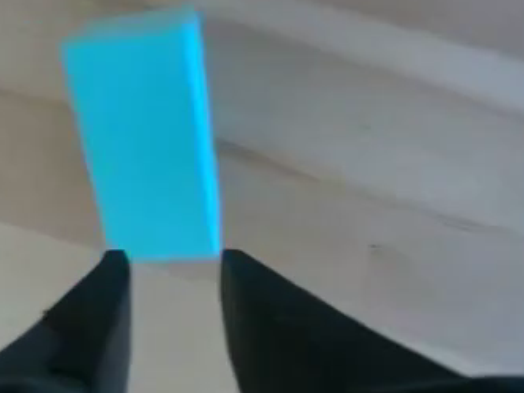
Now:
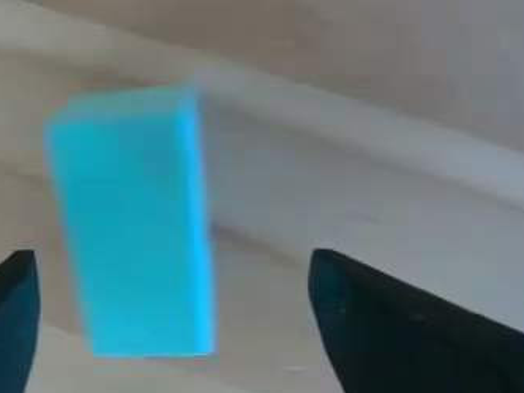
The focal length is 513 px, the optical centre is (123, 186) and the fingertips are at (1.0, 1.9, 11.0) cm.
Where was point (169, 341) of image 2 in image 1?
[184, 245]
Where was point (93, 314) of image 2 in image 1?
[113, 227]
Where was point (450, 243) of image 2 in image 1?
[434, 145]
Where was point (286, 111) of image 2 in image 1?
[283, 25]
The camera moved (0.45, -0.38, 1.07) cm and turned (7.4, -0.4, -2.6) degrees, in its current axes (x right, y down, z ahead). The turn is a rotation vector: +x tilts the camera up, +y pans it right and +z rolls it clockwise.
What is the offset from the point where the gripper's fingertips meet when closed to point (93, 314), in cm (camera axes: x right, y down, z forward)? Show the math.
Same point in image 1: (113, 227)
Lens distortion: small
With the camera's turn undone = (113, 227) rotated by (-7.4, 0.4, 2.6) degrees = (113, 294)
Disparity in x = 113 − 93 = 20 px
Pixels from centre = 113 − 123 = -10 px
Depth = (focal length × move right − pixels from centre × move ahead) ÷ disparity = (513 × 0.45 − (-10) × 1.07) ÷ 20 = (230.85 − (-10.7)) ÷ 20 = 241.55 ÷ 20 = 12.1 cm
Right of the camera = (x − centre x) × depth ÷ focal length = (93 − 123) × 12.1 ÷ 513 = -0.7 cm
Down from the camera = (y − centre y) × depth ÷ focal length = (314 − 186) × 12.1 ÷ 513 = 3.0 cm
From the fingertips = (right, down, depth) − fingertips = (-0.7, 3.0, 12.1) − (1.0, 1.9, 11.0) = (-1.7, 1.1, 1.1) cm
Between the fingers? maybe
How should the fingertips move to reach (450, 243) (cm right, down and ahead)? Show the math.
Same point in image 1: (434, 145)
Lens distortion: small, but the point shifts too little to triangulate reliably
Estimated depth ≈ 13.3 cm
Right of the camera = (x − centre x) × depth ÷ focal length = (450 − 123) × 13.3 ÷ 513 = 8.5 cm
Down from the camera = (y − centre y) × depth ÷ focal length = (243 − 186) × 13.3 ÷ 513 = 1.5 cm
From the fingertips = (right, down, depth) − fingertips = (8.5, 1.5, 13.3) − (1.0, 1.9, 11.0) = (7.5, -0.4, 2.3) cm
Between the fingers? no
